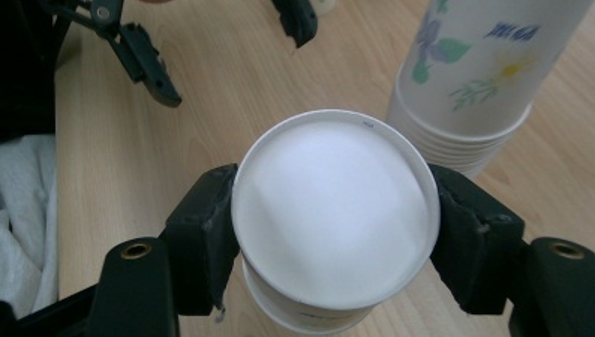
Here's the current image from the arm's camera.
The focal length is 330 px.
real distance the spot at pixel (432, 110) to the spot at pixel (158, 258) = 0.143m
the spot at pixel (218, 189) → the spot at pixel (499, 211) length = 0.066m
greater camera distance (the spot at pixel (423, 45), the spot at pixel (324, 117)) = the spot at pixel (423, 45)
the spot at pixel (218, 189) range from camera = 0.082m
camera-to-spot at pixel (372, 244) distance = 0.080m
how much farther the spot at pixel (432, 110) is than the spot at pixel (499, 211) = 0.090m
